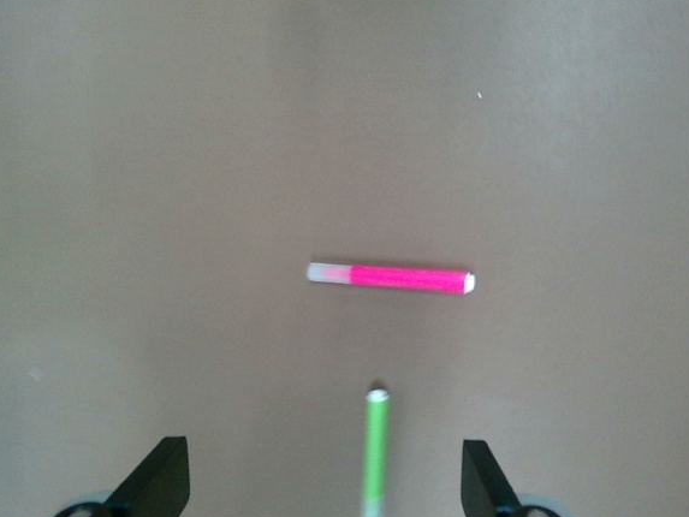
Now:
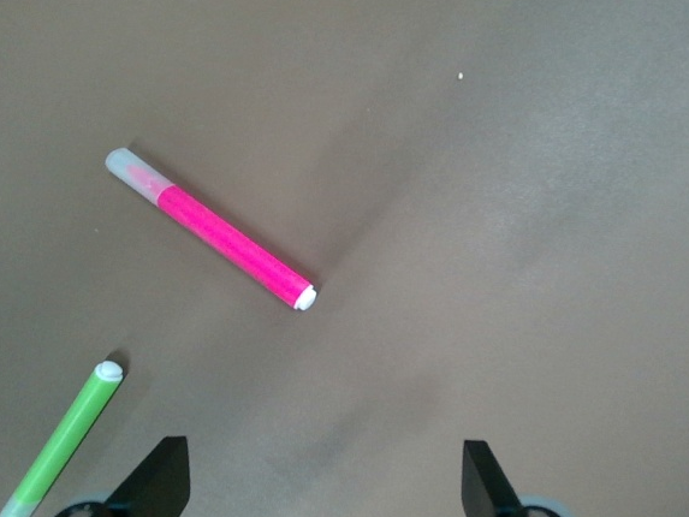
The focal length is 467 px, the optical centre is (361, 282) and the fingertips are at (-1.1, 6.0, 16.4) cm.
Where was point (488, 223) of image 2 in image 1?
[553, 168]
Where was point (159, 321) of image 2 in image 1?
[388, 350]
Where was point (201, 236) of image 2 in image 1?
[385, 285]
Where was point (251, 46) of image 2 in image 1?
[347, 160]
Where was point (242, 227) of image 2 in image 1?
[405, 265]
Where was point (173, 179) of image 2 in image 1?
[350, 263]
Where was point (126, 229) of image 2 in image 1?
[339, 307]
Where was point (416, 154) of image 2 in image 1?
[481, 157]
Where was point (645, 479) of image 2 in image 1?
out of view
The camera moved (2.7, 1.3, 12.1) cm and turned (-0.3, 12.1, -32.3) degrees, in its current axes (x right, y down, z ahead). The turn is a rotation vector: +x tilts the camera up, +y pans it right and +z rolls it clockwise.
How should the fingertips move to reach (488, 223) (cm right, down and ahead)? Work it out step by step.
Match in image 1: (553, 168)
Lens distortion: small
Corrected for the turn = (553, 168) rotated by (0.3, -12.1, 32.3) degrees = (479, 260)
Disparity in y = 260 - 223 = 37 px
Pixels from centre = 260 - 282 = -22 px
Depth = (focal length * move down - pixels from centre * move ahead) / disparity = (467 * 1.3 - (-22) * 12.1) / 37 = (607.1 - (-266.2)) / 37 = 873.3 / 37 = 23.6 cm
Right of the camera = (x - centre x) * depth / focal length = (488 - 361) * 23.6 / 467 = 6.4 cm
Down from the camera = (y - centre y) * depth / focal length = (223 - 282) * 23.6 / 467 = -3.0 cm
From the fingertips = (right, down, depth) - fingertips = (6.4, -3.0, 23.6) - (-1.1, 6.0, 16.4) = (7.5, -9.0, 7.2) cm
Would closing now pinch that exact spot? no
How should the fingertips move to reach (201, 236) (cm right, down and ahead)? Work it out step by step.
Match in image 1: (385, 285)
Lens distortion: small
Corrected for the turn = (385, 285) rotated by (0.3, -12.1, 32.3) degrees = (286, 268)
Disparity in x = 286 - 201 = 85 px
Pixels from centre = 286 - 361 = -75 px
Depth = (focal length * move right - pixels from centre * move ahead) / disparity = (467 * 2.7 - (-75) * 12.1) / 85 = (1260.9 - (-907.5)) / 85 = 2168.4 / 85 = 25.5 cm
Right of the camera = (x - centre x) * depth / focal length = (201 - 361) * 25.5 / 467 = -8.7 cm
Down from the camera = (y - centre y) * depth / focal length = (236 - 282) * 25.5 / 467 = -2.5 cm
From the fingertips = (right, down, depth) - fingertips = (-8.7, -2.5, 25.5) - (-1.1, 6.0, 16.4) = (-7.6, -8.5, 9.1) cm
Would closing now pinch that exact spot? no
